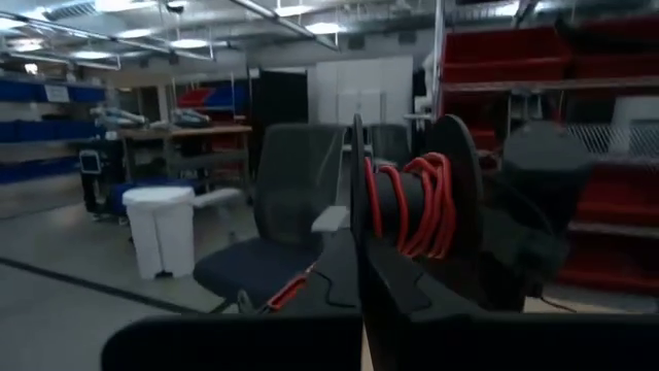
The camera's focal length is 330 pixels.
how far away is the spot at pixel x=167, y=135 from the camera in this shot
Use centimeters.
about 308.2 cm
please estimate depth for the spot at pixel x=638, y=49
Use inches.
about 56.4 in
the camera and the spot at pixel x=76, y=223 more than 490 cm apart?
no
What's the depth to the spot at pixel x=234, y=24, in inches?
about 198.6 in
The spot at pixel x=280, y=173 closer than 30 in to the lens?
no
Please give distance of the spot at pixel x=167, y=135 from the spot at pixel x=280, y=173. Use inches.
about 79.1 in
